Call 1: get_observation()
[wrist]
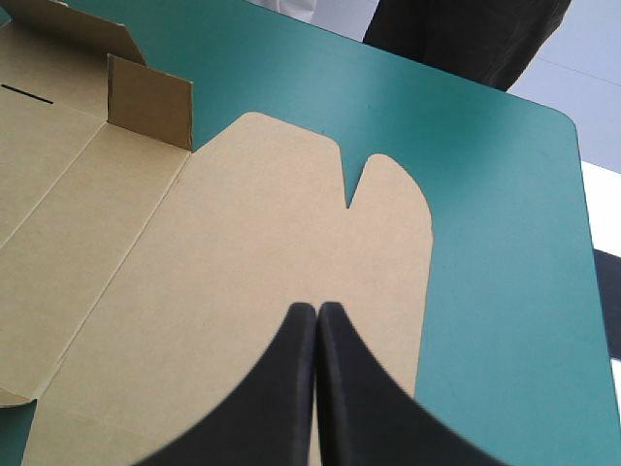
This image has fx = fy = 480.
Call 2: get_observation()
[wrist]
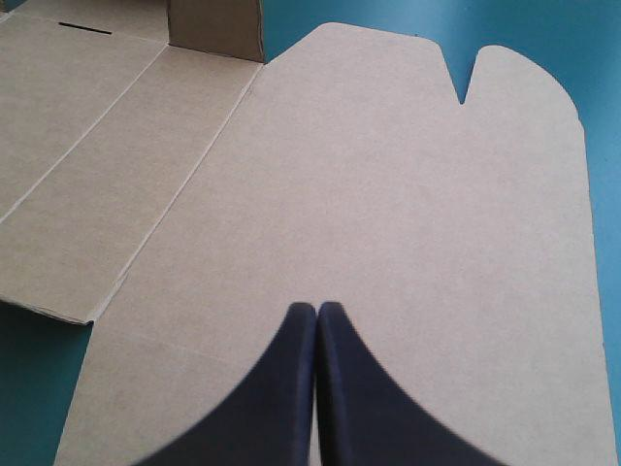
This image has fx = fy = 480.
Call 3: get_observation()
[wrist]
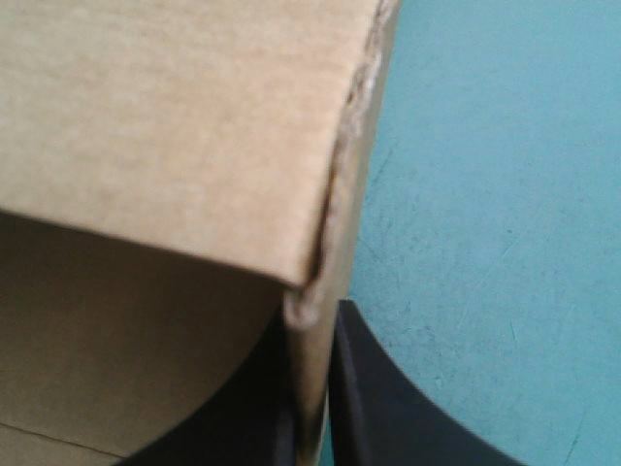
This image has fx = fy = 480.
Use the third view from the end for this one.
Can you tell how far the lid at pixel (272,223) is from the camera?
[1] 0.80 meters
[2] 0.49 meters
[2]
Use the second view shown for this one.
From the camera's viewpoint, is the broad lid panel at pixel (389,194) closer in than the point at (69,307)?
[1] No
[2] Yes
[1]
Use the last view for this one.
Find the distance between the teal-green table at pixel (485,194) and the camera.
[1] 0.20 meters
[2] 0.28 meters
[2]
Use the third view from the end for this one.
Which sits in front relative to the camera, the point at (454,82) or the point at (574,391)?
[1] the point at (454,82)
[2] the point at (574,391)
[2]
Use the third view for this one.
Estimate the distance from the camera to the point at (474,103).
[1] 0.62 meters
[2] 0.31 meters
[2]
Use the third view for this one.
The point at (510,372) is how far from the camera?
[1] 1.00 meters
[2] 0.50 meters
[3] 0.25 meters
[3]
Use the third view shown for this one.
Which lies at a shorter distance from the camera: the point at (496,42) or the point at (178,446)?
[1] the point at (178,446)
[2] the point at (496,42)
[1]
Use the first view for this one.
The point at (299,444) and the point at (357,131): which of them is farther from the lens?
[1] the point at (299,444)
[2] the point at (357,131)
[2]
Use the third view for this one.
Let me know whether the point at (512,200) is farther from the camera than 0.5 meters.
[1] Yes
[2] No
[2]
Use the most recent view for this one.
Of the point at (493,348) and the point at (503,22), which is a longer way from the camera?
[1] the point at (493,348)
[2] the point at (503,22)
[2]
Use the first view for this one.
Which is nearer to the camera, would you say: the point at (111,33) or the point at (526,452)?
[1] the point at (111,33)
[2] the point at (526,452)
[2]
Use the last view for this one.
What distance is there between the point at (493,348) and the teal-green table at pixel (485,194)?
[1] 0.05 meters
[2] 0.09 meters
[2]
